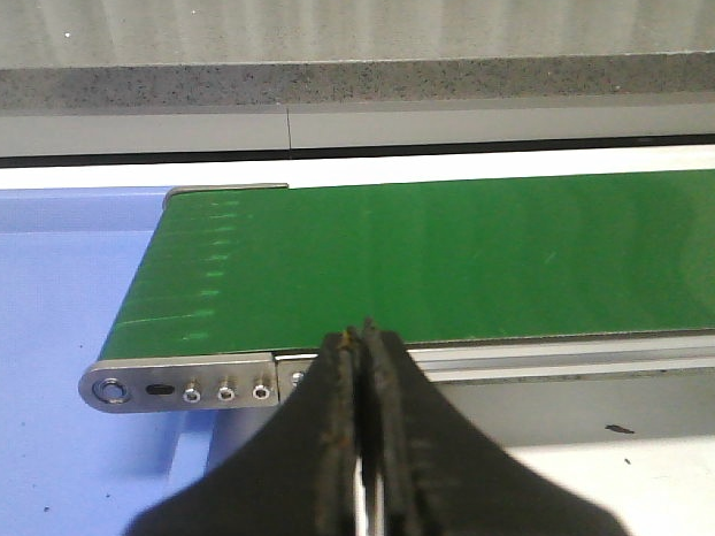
depth at point <101, 361> ... 24.2 cm
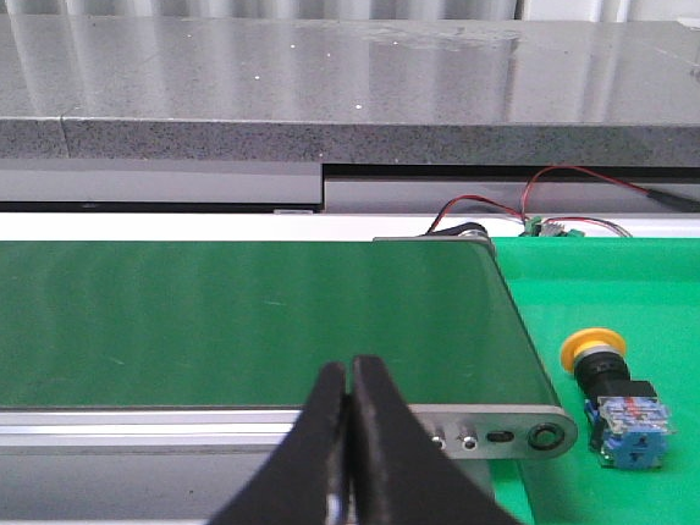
depth at the green tray at <679, 305> ... 45.0 cm
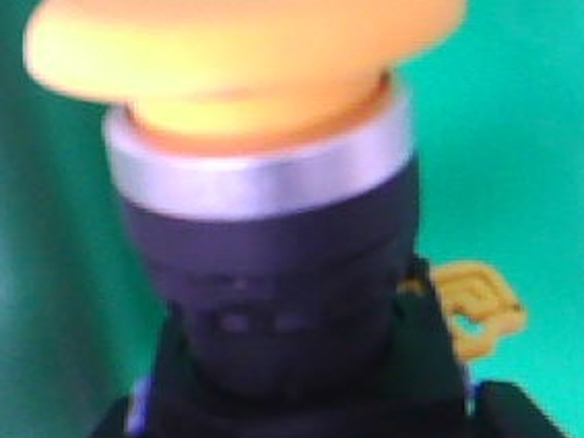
depth at point <378, 151> ... 9.0 cm
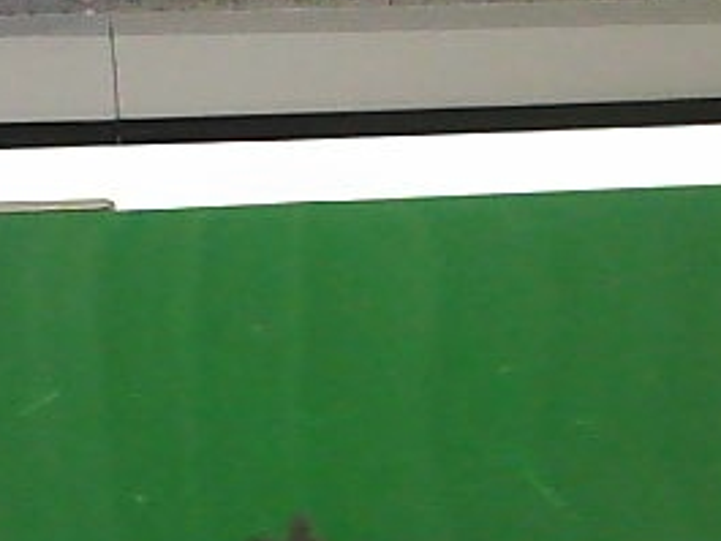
depth at the belt at <491, 373> ... 30.2 cm
